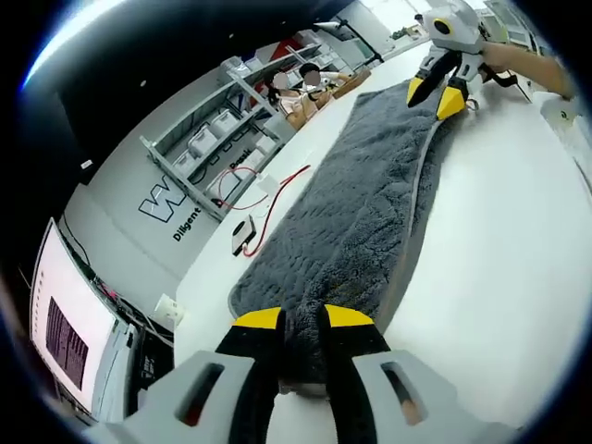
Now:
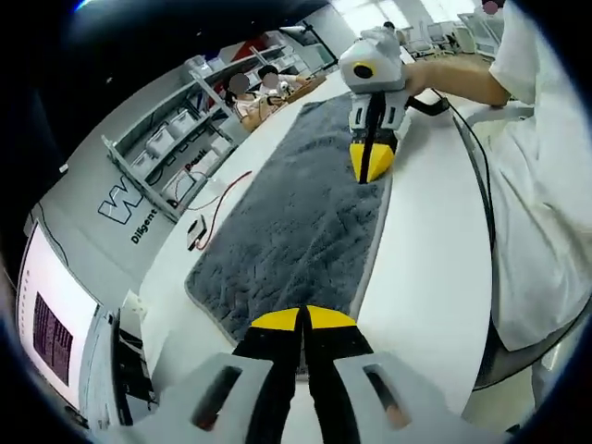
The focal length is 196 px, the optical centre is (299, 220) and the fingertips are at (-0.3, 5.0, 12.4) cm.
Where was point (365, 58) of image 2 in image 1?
[444, 17]
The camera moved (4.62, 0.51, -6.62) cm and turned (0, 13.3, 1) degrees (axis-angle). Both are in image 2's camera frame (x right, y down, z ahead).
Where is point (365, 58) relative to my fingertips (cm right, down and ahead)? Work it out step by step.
Match in image 1: (444, 17)
Lens distortion: too large to triangulate
Depth by eye ≈ 15.5 cm
Right of the camera ≈ 7.6 cm
Down from the camera ≈ -18.4 cm
From the fingertips = (right, down, depth) - fingertips = (7.6, -18.4, 15.5) - (-0.3, 5.0, 12.4) = (7.9, -23.4, 3.1) cm
Between the fingers? no
